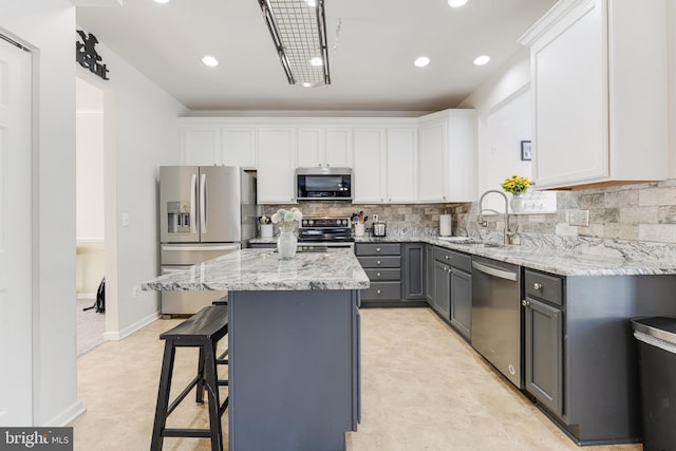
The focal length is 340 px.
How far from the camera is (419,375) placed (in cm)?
250

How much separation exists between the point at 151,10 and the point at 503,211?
12.5 ft

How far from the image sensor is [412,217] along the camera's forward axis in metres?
4.91

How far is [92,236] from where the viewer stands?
480 cm

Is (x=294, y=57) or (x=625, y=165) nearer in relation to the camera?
(x=625, y=165)

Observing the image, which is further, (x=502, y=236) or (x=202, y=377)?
(x=502, y=236)

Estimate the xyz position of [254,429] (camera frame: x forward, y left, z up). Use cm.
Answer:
(156, 39, -94)

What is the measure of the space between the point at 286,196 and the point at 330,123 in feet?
3.80

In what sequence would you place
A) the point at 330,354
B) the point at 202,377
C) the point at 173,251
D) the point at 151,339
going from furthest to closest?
the point at 173,251
the point at 151,339
the point at 202,377
the point at 330,354

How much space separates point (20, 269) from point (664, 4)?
3655mm

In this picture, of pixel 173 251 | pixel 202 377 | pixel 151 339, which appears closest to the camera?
pixel 202 377

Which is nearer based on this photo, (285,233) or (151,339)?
(285,233)

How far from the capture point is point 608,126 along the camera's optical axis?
1819 millimetres

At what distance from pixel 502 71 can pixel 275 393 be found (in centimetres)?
365

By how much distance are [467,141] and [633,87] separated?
8.16 feet

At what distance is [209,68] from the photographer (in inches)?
137

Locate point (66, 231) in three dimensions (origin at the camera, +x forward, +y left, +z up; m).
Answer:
(1.95, 1.58, -0.04)

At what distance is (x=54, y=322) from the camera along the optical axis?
186cm

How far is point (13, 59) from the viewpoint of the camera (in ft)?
5.46

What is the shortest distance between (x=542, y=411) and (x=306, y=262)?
1.66 meters

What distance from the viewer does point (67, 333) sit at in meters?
1.96

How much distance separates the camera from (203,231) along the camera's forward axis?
3889 mm

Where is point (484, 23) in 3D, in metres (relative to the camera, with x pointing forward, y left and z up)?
(2.72, -1.18, 1.62)
